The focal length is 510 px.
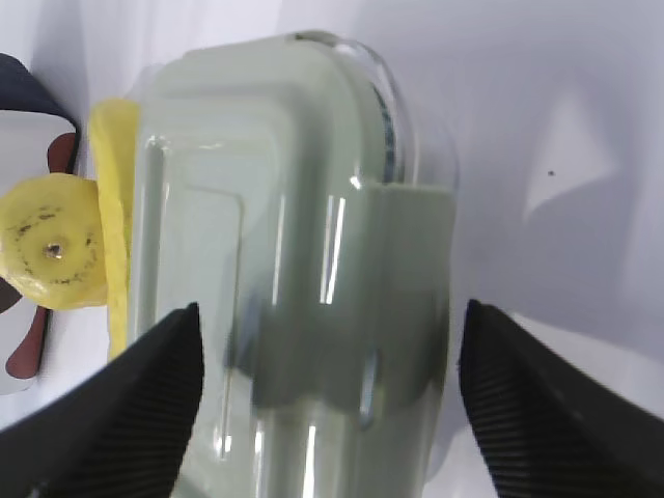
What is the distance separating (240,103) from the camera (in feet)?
0.367

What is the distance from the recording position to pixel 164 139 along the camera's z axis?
136mm

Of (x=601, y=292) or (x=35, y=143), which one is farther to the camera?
(x=35, y=143)

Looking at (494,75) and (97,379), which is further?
(494,75)

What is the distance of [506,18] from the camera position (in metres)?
0.138

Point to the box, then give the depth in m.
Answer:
[291,208], 0.098 m

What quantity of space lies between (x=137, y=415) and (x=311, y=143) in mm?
56

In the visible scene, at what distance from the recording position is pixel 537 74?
13.3 cm

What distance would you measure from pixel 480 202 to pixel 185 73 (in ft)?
0.289

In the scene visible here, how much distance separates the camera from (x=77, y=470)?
0.212 ft

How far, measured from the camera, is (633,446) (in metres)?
0.066

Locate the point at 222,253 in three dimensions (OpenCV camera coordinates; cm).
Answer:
(-2.6, 0.5, 11.8)

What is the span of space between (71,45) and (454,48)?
0.310 metres

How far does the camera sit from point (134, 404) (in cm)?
8.4

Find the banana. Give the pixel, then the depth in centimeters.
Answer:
[104, 198], 23.1 centimeters

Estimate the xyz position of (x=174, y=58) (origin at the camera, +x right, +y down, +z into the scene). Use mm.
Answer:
(-81, -87, 259)

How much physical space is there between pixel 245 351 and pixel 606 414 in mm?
76

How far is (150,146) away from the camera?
139 mm
